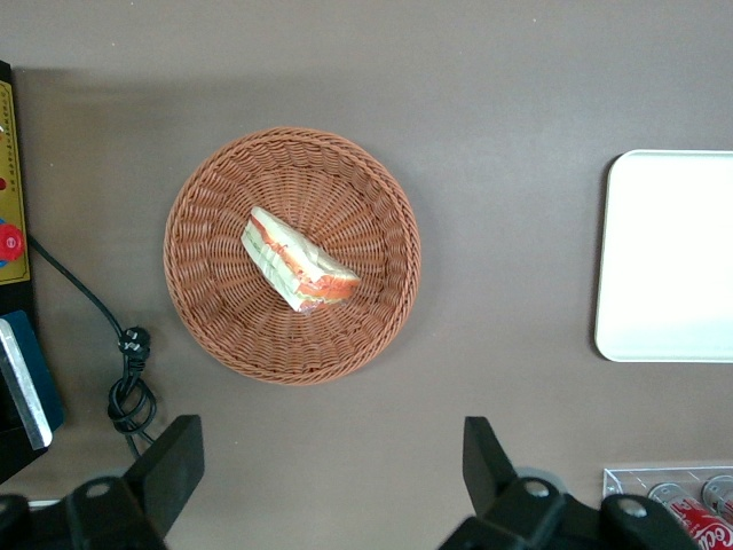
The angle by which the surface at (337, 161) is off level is 62 degrees.
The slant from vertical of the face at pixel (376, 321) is 29 degrees.
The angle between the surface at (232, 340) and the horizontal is 56 degrees.
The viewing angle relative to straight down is 7 degrees.
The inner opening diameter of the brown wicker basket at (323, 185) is 272 mm.
